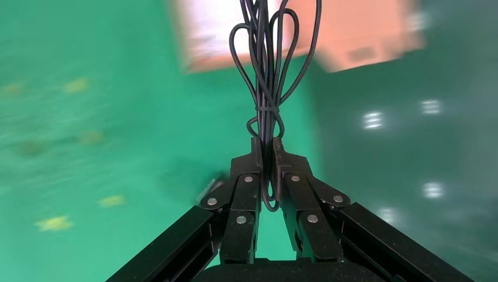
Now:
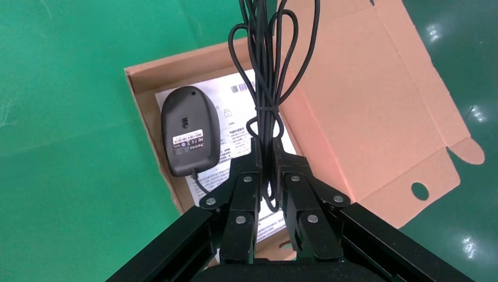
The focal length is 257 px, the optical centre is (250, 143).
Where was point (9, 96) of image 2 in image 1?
out of view
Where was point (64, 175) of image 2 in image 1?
out of view
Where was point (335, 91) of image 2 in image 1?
out of view
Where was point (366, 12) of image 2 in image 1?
out of view
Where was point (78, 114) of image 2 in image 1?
out of view
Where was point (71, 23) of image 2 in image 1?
out of view
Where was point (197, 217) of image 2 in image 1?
on the gripper
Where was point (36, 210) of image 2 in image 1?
out of view
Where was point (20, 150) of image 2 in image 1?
out of view
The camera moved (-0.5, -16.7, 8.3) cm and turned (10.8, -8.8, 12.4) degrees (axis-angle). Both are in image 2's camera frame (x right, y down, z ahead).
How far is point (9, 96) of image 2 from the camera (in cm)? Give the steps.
Match in image 1: out of view, so can't triangulate
Estimated depth ≈ 25.7 cm
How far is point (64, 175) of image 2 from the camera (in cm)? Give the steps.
Match in image 1: out of view, so can't triangulate
Estimated depth ≈ 25.8 cm
